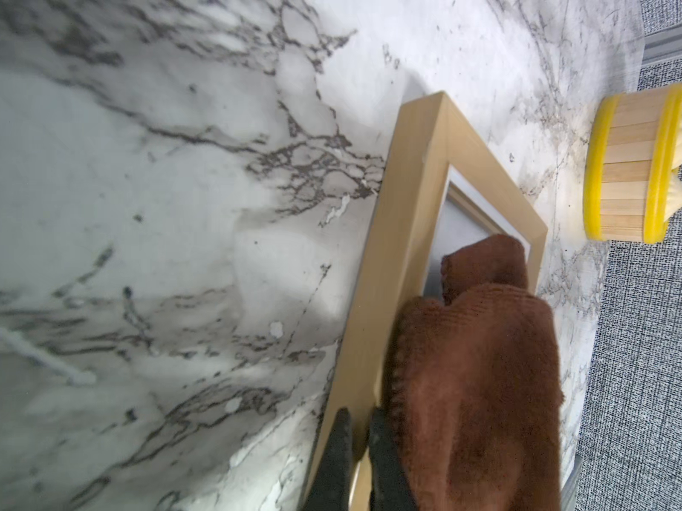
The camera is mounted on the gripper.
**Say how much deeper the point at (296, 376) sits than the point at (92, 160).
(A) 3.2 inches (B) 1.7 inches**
B

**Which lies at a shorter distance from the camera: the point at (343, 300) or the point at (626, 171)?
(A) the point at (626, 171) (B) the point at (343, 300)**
B

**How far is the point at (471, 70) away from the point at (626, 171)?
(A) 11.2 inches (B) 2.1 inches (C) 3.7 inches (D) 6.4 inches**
A

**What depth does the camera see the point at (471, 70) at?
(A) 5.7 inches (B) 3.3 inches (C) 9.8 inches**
A

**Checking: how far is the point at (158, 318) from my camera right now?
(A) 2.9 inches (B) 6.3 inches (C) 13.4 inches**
A

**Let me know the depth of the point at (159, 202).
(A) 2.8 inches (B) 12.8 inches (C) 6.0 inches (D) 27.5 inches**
A

